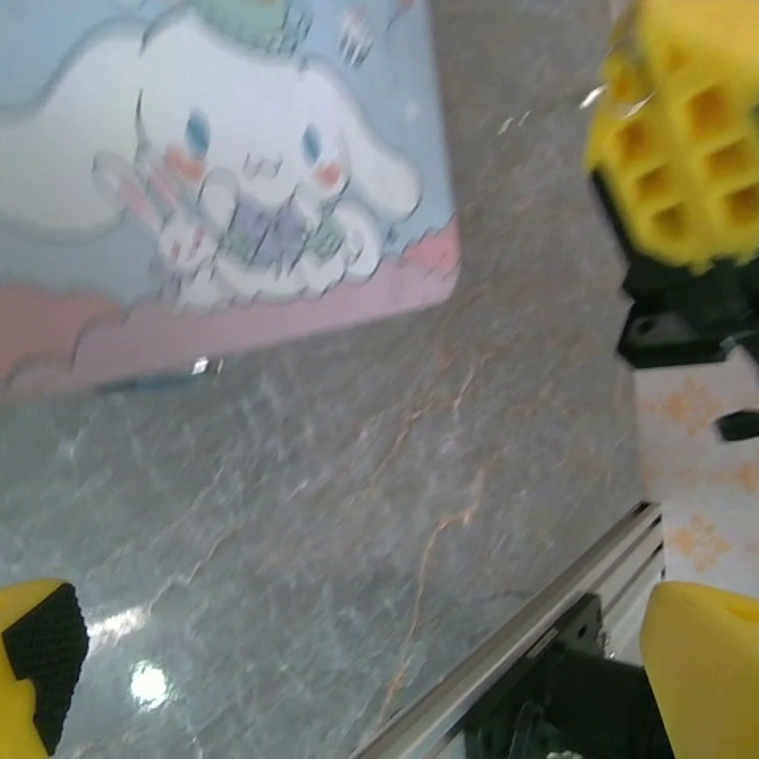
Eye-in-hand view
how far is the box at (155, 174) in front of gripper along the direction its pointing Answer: 0.057 m
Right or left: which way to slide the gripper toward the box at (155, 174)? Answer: Left
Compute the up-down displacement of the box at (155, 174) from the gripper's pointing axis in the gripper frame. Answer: Up by 0.056 m
